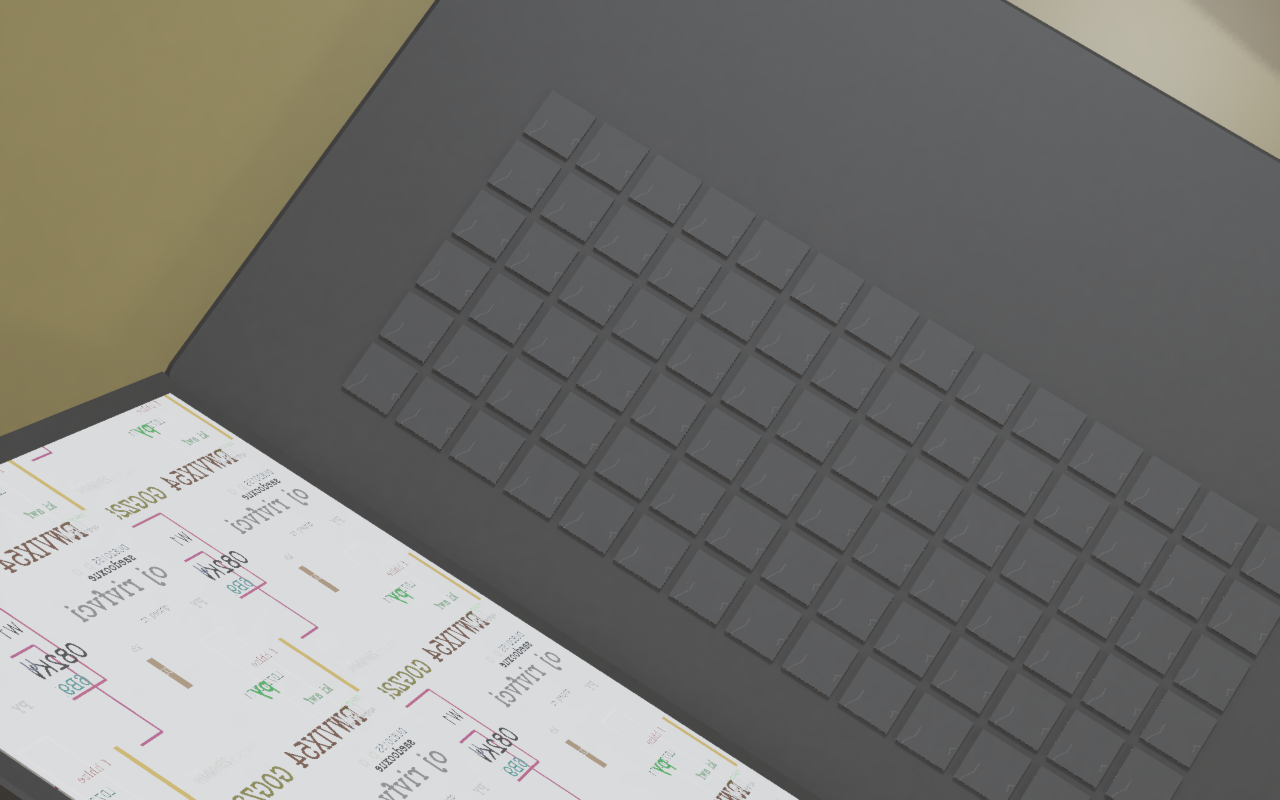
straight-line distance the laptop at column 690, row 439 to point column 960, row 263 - 10 cm
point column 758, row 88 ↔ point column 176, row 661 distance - 27 cm
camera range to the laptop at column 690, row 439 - 77 cm
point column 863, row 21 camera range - 81 cm
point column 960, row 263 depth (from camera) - 79 cm
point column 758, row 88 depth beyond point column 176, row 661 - 16 cm
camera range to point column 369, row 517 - 76 cm
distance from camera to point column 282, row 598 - 69 cm
